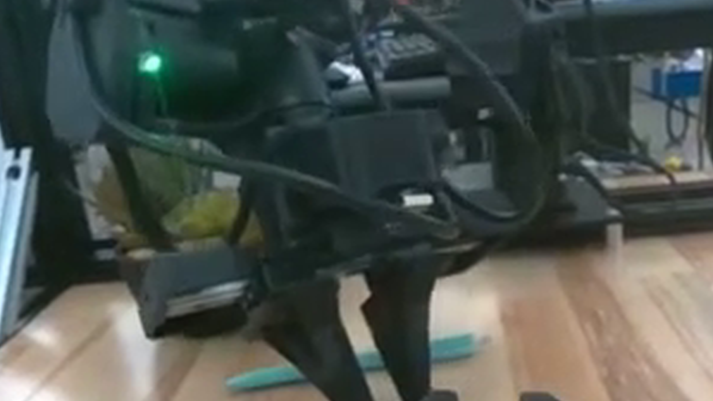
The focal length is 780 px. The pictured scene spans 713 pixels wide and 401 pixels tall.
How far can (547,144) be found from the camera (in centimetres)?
54.5

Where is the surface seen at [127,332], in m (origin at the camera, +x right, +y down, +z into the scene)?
(-0.147, 0.086, 0.507)

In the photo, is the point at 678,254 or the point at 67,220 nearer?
the point at 678,254

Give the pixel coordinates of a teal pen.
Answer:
(275,375)

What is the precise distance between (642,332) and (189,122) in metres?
0.260

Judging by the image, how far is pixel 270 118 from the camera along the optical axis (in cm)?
36.5

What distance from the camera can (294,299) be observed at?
13.27 inches

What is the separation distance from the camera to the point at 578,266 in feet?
1.726

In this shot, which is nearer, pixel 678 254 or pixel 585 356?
pixel 585 356

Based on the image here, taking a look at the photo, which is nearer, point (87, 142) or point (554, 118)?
point (87, 142)

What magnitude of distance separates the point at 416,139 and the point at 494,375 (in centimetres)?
13.7

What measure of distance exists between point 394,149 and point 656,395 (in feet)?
0.555

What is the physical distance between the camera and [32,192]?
22.69 inches

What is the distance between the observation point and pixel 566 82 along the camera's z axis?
53.6 cm

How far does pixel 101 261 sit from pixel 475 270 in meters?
0.291

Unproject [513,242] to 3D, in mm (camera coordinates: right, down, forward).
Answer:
(120, 32, 579)

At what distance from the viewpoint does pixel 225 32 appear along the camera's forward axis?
36.1 cm

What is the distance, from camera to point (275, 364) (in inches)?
17.05
